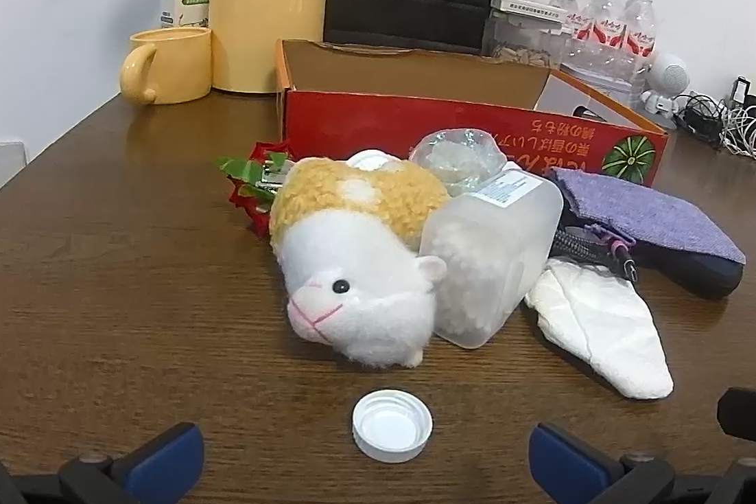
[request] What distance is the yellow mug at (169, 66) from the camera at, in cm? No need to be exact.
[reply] 48 centimetres.
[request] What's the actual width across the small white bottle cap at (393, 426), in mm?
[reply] 31 millimetres.
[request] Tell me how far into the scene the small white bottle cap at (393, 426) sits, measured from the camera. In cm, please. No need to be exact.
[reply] 19 centimetres.
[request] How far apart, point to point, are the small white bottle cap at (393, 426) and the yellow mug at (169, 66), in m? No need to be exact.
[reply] 0.47 metres.
